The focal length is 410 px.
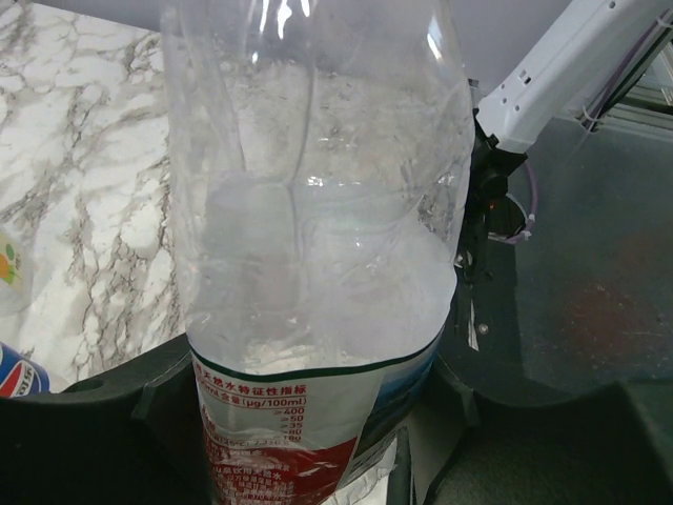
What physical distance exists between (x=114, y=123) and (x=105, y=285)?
26.2cm

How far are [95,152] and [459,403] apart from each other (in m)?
0.620

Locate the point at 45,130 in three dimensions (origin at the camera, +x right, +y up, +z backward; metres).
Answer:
(-0.404, 0.174, -0.559)

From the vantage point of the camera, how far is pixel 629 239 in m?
0.616

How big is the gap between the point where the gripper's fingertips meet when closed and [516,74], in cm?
38.1

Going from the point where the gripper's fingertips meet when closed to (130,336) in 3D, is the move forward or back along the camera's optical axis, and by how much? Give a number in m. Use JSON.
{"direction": "forward", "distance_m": 0.286}

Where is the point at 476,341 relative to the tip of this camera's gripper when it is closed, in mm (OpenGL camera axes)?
(170, -81, -342)

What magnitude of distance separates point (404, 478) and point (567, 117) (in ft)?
2.233

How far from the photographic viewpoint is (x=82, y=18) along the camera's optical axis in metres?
0.693

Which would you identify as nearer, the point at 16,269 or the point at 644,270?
the point at 16,269

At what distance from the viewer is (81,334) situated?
429mm

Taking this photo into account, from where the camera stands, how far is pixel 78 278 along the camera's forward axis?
0.459 m

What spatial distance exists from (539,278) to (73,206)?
0.609 m

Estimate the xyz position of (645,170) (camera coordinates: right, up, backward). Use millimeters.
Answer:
(526, 149, -702)

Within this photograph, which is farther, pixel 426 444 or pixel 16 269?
pixel 16 269

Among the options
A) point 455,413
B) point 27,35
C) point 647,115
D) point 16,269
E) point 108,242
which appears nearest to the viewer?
point 455,413

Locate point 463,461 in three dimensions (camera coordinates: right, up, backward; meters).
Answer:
(0.021, -0.034, -0.069)

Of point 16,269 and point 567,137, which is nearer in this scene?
point 16,269

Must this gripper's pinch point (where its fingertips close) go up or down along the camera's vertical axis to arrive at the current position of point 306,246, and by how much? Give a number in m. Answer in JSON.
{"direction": "up", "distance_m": 0.020}

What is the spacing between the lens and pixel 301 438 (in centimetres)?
6.0

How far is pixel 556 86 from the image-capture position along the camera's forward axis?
15.41 inches

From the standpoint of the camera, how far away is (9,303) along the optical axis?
0.414 metres

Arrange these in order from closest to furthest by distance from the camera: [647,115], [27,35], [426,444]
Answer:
1. [426,444]
2. [27,35]
3. [647,115]

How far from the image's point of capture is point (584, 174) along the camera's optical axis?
674 mm

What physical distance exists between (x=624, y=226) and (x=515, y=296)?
0.817 feet

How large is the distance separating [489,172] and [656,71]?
2.339 ft

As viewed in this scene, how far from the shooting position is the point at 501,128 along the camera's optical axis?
435 millimetres
